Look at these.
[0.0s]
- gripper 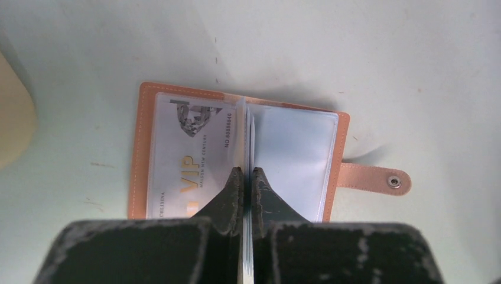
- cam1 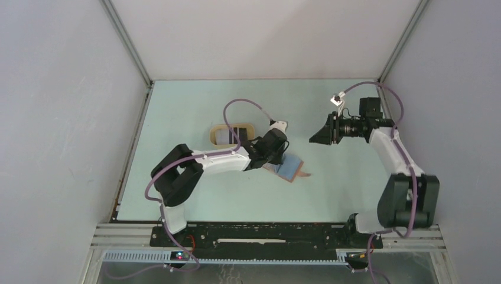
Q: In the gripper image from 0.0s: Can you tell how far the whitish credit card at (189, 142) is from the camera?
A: The depth of the whitish credit card at (189, 142) is 18.4 centimeters.
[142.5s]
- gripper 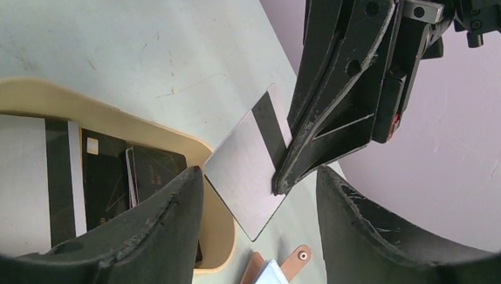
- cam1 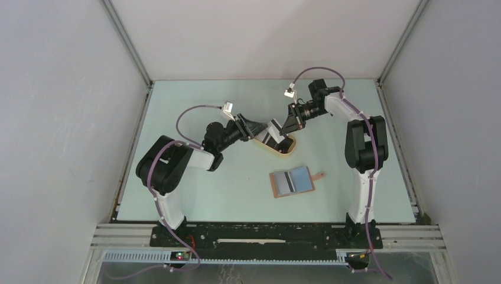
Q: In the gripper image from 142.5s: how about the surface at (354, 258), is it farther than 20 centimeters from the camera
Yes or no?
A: no
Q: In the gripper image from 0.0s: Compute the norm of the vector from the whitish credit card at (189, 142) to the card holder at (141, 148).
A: distance from the whitish credit card at (189, 142) to the card holder at (141, 148) is roughly 3.3 centimeters
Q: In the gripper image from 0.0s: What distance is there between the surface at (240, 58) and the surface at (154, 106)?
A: The real-world distance between the surface at (240, 58) and the surface at (154, 106) is approximately 7.2 centimeters.
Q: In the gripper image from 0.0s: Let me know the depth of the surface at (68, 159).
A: The camera sees the surface at (68, 159) at a depth of 17.4 centimeters.
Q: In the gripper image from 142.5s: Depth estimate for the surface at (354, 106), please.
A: The image puts the surface at (354, 106) at a depth of 23.3 centimeters.
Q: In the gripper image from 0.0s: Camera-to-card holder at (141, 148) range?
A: The z-distance from the camera to the card holder at (141, 148) is 18.1 centimeters.
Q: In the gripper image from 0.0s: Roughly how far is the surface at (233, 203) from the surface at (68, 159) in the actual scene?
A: The distance separating the surface at (233, 203) and the surface at (68, 159) is roughly 14.5 centimeters.
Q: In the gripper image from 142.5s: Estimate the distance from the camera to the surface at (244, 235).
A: The z-distance from the camera to the surface at (244, 235) is 37.4 centimeters.
